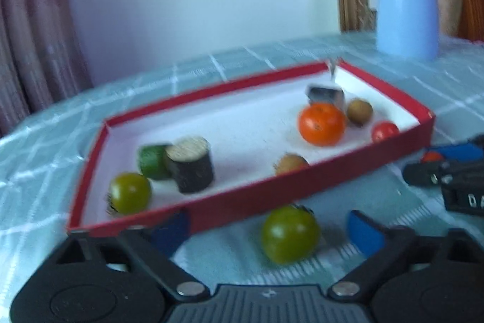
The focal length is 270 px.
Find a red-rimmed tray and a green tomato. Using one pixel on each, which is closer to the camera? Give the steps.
Red-rimmed tray: at (247, 118), depth ≈ 30.4 cm
Green tomato: at (291, 228), depth ≈ 14.0 cm
Compare the depths: 14.0 < 30.4
Closer: green tomato
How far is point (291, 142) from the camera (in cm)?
25.5
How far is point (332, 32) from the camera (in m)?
1.07
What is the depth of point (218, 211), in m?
0.16
